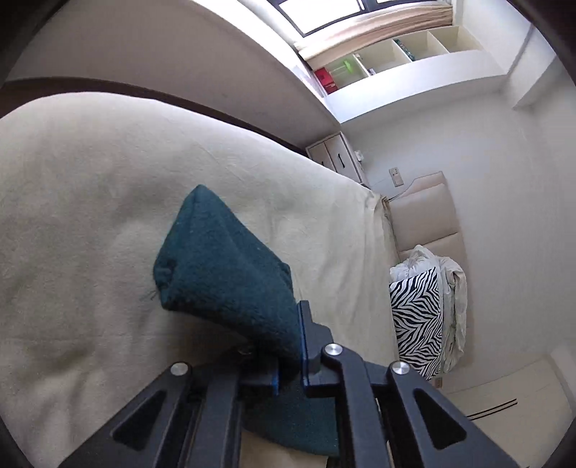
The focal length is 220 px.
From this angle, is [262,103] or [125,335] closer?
[125,335]

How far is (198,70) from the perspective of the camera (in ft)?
1.967

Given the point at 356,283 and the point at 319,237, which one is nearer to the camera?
the point at 319,237

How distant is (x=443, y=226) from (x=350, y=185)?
136.9cm

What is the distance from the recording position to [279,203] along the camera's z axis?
9.78 inches

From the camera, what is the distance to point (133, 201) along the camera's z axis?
10.3 centimetres

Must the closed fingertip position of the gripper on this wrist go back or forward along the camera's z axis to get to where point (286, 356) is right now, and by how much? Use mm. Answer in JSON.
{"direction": "back", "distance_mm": 54}

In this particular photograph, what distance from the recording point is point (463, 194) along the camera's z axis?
1.449m

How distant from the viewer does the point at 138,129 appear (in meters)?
0.110

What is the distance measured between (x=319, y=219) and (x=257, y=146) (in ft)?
0.485

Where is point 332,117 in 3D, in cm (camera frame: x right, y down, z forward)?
(30.5, -91.7, 132.2)

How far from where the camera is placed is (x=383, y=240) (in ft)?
3.065

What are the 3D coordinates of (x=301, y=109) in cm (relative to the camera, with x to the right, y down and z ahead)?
(7.6, -84.2, 114.0)

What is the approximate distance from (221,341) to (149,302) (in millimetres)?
55

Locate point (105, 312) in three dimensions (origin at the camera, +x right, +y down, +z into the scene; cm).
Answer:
(-8.9, 3.1, 7.7)

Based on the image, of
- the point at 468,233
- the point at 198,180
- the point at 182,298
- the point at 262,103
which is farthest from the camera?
the point at 468,233

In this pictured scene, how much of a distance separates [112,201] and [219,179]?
98 mm

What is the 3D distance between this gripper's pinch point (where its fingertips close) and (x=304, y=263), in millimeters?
128

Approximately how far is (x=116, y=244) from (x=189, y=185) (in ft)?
0.237

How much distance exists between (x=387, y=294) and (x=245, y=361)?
2.516 ft

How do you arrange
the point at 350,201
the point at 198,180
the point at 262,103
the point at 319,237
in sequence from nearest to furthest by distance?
the point at 198,180 < the point at 319,237 < the point at 350,201 < the point at 262,103

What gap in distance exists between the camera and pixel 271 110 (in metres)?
1.075

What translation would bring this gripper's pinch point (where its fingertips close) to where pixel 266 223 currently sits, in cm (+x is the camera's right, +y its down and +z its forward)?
(-2.1, -6.0, 8.6)

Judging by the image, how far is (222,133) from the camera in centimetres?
19.4

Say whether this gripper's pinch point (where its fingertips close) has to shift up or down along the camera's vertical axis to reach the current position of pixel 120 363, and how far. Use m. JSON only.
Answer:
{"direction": "down", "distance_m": 0.022}

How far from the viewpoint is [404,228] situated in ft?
5.337

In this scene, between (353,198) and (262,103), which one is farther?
(262,103)
